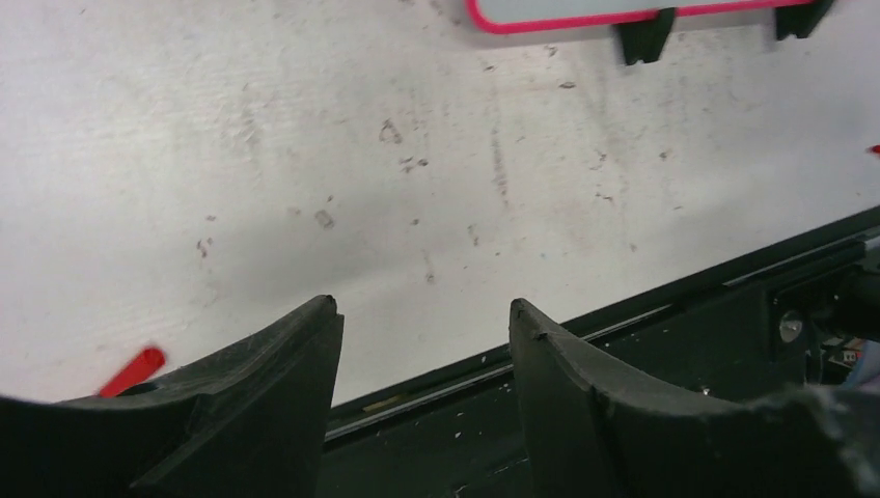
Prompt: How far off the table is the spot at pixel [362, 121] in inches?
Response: 0

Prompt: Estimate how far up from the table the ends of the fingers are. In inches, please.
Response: 4

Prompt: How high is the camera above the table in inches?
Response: 10

